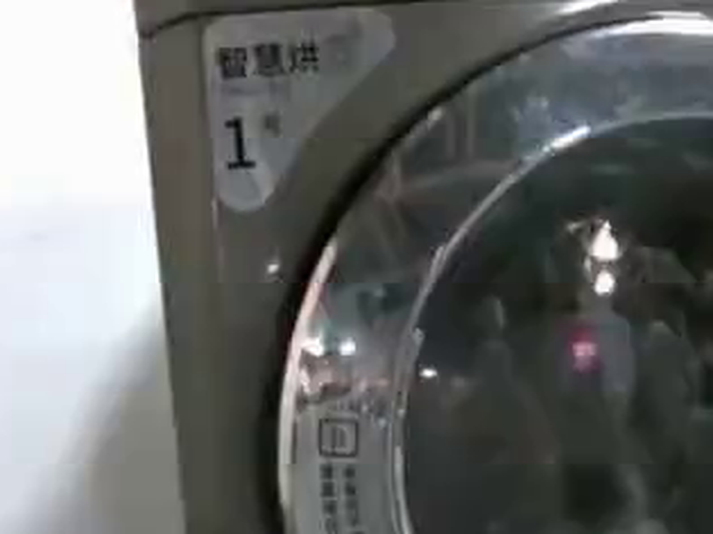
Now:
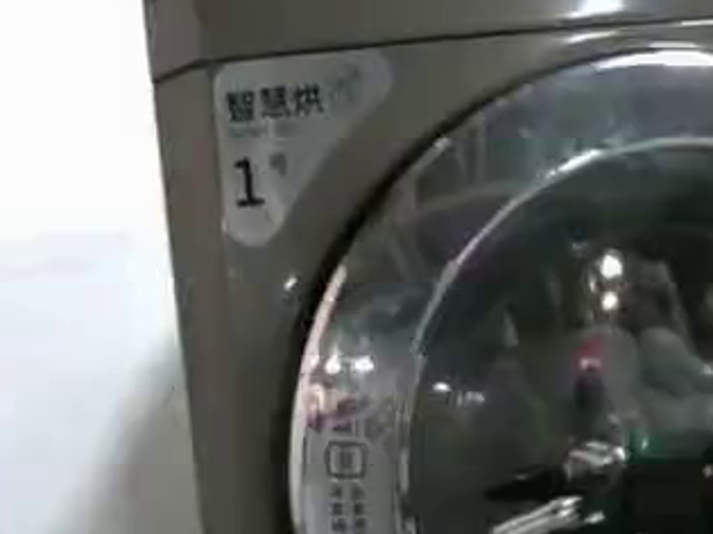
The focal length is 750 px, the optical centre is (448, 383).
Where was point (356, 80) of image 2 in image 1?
[355, 39]
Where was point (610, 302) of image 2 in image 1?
[605, 284]
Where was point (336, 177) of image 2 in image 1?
[330, 142]
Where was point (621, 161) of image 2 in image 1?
[624, 135]
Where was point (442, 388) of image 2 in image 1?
[430, 372]
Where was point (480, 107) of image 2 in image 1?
[481, 74]
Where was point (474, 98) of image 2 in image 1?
[475, 63]
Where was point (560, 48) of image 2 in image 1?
[564, 13]
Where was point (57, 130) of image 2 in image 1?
[37, 98]
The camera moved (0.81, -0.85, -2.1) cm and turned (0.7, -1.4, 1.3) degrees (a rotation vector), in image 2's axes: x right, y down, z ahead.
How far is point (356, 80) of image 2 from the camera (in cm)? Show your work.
Same point in image 1: (355, 39)
Lens distortion: small
Without the rotation = (355, 39) rotated by (-0.7, 1.4, -1.3) degrees = (366, 53)
Disparity in y = 53 - 80 = -27 px
Pixels from centre = 53 - 383 = -330 px
Depth = (focal length * move down - pixels from centre * move ahead) / disparity = (750 * (-0.85) - (-330) * (-2.1)) / (-27) = (-637.5 - 693) / (-27) = -1330.5 / (-27) = 49.3 cm
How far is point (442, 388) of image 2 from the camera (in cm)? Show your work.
Same point in image 1: (430, 372)
Lens distortion: small
Without the rotation = (430, 372) rotated by (-0.7, 1.4, -1.3) degrees = (448, 381)
Disparity in y = 381 - 388 = -7 px, too small to triangulate
Estimated depth ~ 50.2 cm
